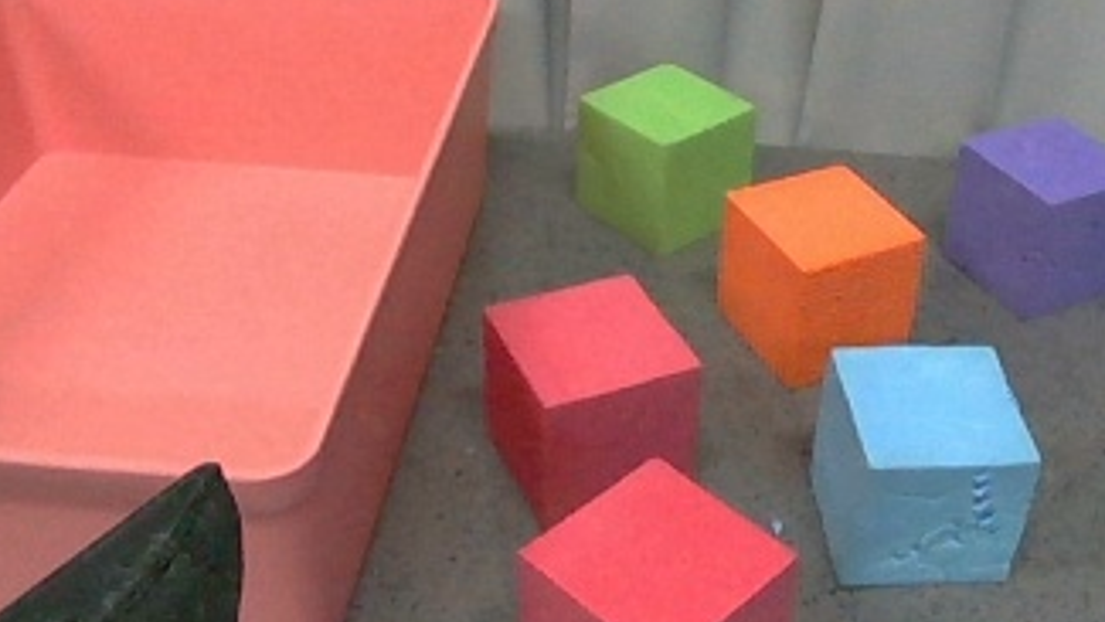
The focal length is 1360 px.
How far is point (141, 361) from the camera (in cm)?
54.3
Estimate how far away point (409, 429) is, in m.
0.519
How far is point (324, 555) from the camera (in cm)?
39.1
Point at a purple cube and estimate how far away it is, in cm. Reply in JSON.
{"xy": [1048, 202], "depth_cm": 56.8}
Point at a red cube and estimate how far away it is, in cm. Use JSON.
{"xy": [654, 589], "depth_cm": 38.2}
